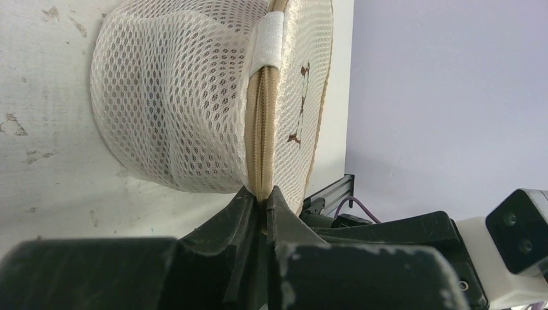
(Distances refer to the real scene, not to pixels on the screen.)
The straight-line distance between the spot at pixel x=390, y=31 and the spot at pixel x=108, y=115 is 25.9 in.
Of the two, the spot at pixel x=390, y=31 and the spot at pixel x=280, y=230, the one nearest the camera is the spot at pixel x=280, y=230.
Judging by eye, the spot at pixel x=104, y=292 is 1.2 in from the camera.
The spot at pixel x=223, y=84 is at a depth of 5.9 in.
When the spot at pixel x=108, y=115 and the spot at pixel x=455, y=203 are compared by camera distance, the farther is the spot at pixel x=455, y=203.
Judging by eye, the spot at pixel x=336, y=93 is 23.7 in from the camera.
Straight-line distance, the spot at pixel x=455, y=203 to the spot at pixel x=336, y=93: 14.7 in.
